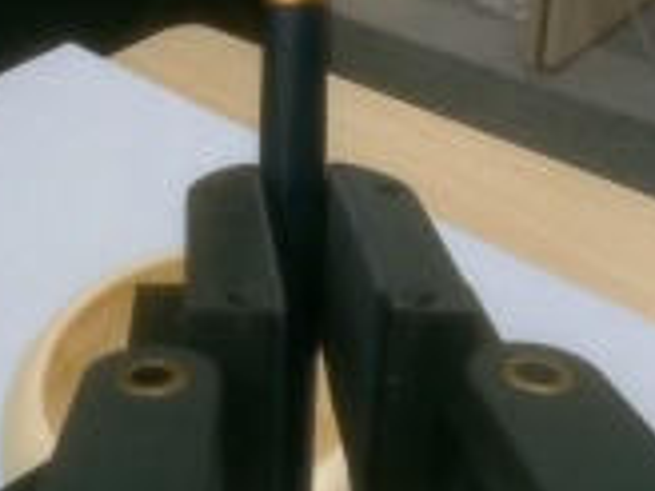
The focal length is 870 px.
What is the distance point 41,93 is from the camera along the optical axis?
0.497 meters

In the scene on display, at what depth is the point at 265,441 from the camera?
0.074 meters

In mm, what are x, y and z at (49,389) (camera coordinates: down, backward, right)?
(34, -200, -65)

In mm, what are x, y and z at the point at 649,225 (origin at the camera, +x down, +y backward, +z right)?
(-10, -430, 148)

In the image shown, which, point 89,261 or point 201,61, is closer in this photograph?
point 89,261

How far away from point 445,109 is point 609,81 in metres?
0.348

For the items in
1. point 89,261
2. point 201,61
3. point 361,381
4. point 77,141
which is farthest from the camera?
point 201,61

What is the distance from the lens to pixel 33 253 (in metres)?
0.389

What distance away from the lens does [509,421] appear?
0.065m

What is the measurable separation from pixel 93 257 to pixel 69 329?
176 mm

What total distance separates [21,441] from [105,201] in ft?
0.785

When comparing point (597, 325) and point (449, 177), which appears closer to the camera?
point (597, 325)

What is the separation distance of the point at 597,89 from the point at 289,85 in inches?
72.74

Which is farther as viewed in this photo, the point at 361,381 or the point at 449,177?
the point at 449,177

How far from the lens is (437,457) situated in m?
0.078

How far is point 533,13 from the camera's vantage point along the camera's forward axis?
1797 mm

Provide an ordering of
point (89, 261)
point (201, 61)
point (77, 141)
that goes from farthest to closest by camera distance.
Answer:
point (201, 61) > point (77, 141) > point (89, 261)

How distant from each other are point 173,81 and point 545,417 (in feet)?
1.635

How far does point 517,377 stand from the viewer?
7.2 centimetres

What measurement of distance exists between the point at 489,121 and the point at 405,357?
172.7cm

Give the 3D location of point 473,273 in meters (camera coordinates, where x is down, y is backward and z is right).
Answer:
(0.011, -0.374, 0.059)

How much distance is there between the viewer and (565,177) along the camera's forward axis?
1.511 ft

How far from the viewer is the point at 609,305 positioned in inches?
14.19
